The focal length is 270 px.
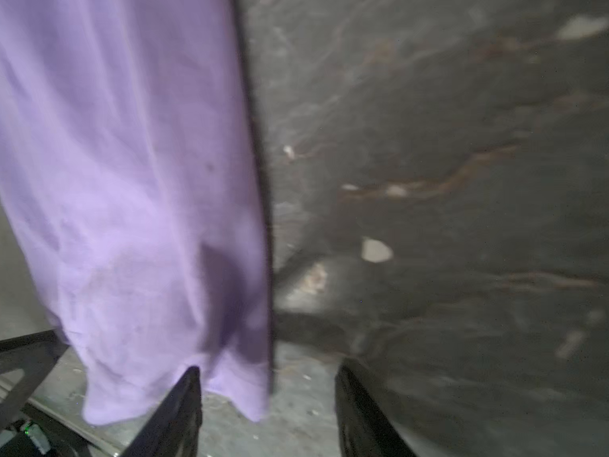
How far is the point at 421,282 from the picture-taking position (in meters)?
0.08

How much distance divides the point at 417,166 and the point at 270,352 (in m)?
0.08

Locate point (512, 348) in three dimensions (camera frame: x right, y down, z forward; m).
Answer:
(0.052, 0.028, 0.075)

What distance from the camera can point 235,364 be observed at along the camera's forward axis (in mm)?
110

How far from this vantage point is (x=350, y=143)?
0.244 feet

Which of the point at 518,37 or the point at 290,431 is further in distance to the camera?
the point at 290,431

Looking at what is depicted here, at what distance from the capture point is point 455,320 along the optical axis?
0.08 m

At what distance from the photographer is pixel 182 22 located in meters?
0.07

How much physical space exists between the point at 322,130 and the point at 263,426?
0.12 m

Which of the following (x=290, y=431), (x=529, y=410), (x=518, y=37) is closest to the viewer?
(x=518, y=37)

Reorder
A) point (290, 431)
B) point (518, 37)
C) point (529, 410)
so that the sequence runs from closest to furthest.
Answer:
1. point (518, 37)
2. point (529, 410)
3. point (290, 431)

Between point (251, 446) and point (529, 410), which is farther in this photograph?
point (251, 446)

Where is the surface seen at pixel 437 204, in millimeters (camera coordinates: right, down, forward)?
(32, -6, 72)

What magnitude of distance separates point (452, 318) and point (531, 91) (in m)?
0.05

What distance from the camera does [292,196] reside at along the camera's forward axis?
0.09m

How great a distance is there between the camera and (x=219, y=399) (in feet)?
0.43

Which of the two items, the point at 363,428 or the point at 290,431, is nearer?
the point at 363,428

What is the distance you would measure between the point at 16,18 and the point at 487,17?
0.14 meters

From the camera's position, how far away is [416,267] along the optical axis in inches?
3.07

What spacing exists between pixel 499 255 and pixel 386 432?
4.8 centimetres

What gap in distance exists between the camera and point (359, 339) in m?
0.09

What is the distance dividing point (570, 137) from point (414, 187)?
0.03 meters

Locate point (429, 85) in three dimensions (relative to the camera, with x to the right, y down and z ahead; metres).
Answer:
(0.028, -0.031, 0.065)
